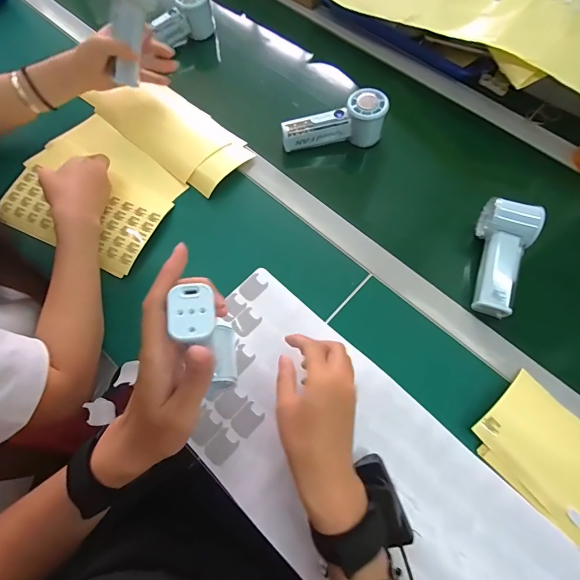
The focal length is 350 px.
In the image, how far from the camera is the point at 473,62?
0.569 m

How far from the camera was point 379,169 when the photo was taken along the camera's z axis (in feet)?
2.577

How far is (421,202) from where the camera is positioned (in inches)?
30.08

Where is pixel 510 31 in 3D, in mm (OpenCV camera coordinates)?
(308, -362, 484)

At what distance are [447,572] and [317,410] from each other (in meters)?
0.216

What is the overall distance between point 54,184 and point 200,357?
1.091ft

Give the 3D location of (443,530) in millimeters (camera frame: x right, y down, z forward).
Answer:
(150, 235, 338)

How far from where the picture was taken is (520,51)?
0.481 meters

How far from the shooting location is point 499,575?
325mm

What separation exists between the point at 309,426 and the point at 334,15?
0.730 m

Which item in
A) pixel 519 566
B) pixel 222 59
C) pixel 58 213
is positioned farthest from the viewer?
pixel 222 59

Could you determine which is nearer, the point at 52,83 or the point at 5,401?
the point at 5,401

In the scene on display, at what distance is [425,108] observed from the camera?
69.1 cm

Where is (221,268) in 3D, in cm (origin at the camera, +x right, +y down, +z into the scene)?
(-10.5, -3.3, 52.9)

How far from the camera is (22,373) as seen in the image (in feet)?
1.009

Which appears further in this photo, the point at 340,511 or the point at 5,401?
the point at 5,401

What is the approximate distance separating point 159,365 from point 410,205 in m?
0.701

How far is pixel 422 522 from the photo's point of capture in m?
0.341

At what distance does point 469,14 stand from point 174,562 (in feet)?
2.828

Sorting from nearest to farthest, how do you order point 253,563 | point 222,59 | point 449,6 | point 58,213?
point 58,213 < point 253,563 < point 449,6 < point 222,59

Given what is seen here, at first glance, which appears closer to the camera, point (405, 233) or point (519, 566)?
point (519, 566)

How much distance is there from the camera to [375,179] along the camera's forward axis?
0.798 metres

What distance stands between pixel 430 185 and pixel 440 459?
576 millimetres
